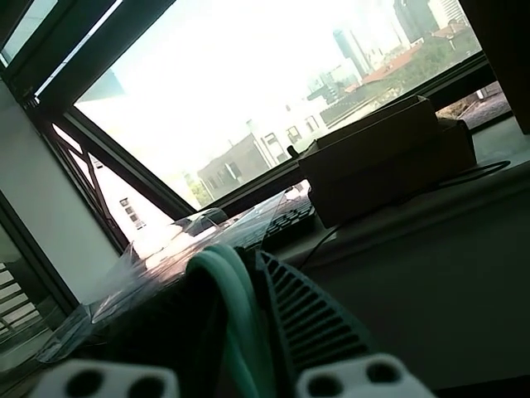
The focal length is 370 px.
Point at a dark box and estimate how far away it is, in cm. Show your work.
Location: (381, 158)
Opposite edges: (371, 124), (404, 197)
Size in pixels = sqrt((404 - 371)^2 + (197 - 124)^2) = 80 px
Actual size ≈ 8.7 cm
Depth = focal length * actual size / size in pixels = 370 * 8.7 / 80 = 40.2 cm
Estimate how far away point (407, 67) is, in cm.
71.2
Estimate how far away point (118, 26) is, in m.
0.716
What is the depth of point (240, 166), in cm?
90.5
